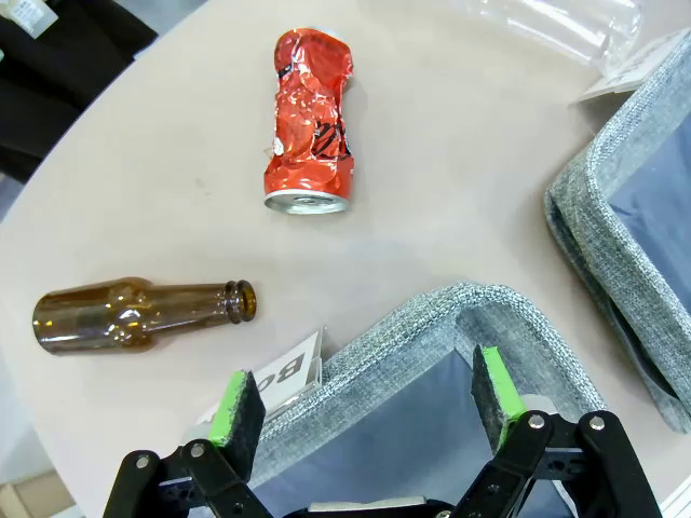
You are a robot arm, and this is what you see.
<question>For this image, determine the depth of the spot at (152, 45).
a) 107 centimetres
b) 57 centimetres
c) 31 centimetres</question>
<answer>c)</answer>
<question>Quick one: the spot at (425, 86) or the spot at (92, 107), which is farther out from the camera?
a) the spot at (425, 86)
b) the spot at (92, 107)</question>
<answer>b)</answer>
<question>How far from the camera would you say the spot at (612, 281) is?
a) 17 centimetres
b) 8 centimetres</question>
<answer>a)</answer>
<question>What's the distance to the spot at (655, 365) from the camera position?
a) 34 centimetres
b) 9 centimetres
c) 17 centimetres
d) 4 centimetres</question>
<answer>c)</answer>
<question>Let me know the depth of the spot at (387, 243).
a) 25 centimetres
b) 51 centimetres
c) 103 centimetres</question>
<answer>a)</answer>
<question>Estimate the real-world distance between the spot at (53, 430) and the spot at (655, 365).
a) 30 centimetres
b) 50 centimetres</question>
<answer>b)</answer>
